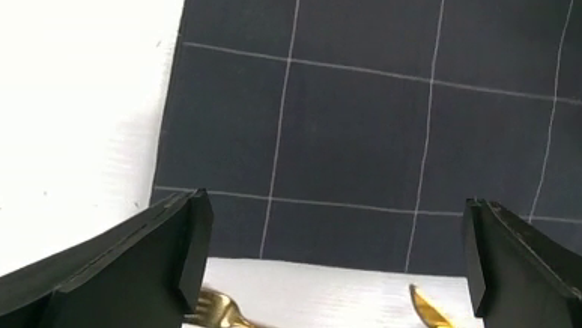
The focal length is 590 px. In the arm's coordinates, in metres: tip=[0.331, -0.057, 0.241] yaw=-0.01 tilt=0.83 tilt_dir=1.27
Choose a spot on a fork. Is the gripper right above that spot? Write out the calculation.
Fork: at (217, 312)
Going straight down, the gripper lands at: (238, 135)
Gap right in the image ≈ -0.015 m
Gap up in the image ≈ -0.114 m
Image right, in the arm's axes = (cos(yaw), sin(yaw)) = (cos(-0.01), sin(-0.01)) = (1.000, -0.010)
Image up, in the arm's axes = (-sin(yaw), cos(yaw)) = (0.010, 1.000)
Move = gap right × image right + gap up × image up = -0.015 × (1.000, -0.010) + (-0.114) × (0.010, 1.000) = (-0.016, -0.114) m
Target = tip + move = (0.331, -0.057) + (-0.016, -0.114) = (0.315, -0.171) m
Distance to move = √((-0.016)² + (-0.114)²) = 0.115 m
Lined up (within 0.02 m)? 0.115 ≥ 0.02, so no
